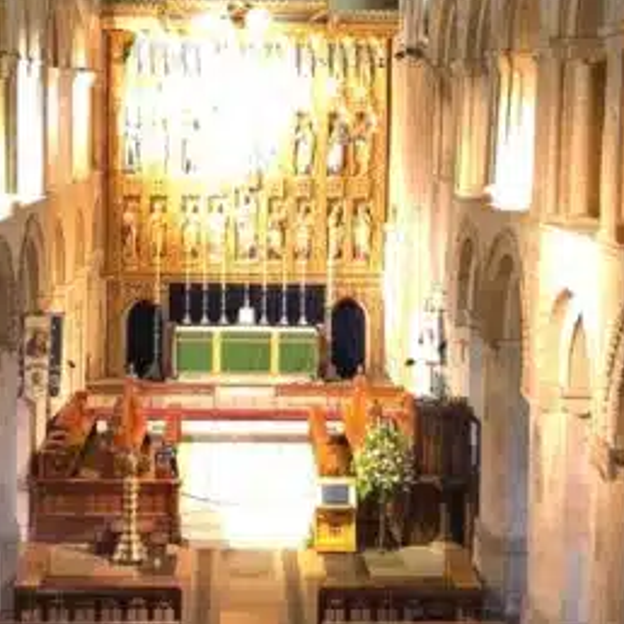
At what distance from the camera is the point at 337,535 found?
27561mm

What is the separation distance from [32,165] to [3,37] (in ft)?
10.7

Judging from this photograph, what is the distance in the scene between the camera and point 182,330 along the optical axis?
36.8 m

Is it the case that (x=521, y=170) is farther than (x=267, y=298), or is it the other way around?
(x=267, y=298)

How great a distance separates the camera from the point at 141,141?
37.1m

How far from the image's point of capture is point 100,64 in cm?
3672

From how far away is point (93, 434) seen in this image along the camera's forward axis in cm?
2989

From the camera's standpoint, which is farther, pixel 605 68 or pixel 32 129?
pixel 32 129

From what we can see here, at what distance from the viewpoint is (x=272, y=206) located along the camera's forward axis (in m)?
37.6

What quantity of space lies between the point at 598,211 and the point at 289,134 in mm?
18887

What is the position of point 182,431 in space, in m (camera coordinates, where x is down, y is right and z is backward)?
(2.36, -2.56, -34.37)

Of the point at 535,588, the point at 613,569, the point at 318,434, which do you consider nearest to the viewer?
the point at 613,569

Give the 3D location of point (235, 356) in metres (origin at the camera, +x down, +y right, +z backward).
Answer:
(0.95, -1.63, -37.06)

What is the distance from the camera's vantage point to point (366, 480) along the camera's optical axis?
27.3 metres

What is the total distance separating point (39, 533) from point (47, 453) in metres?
1.34

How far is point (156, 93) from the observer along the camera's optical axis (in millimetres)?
37119

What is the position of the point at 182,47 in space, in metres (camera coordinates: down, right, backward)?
(-5.75, -2.81, -37.11)

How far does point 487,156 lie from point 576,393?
6.77m

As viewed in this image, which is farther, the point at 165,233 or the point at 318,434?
the point at 165,233

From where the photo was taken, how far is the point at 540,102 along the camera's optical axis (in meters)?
20.1

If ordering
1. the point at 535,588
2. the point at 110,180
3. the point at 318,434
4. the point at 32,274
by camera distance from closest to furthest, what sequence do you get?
the point at 535,588 → the point at 32,274 → the point at 318,434 → the point at 110,180

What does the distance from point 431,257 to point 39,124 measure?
26.3 feet

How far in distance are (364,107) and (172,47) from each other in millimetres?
4370
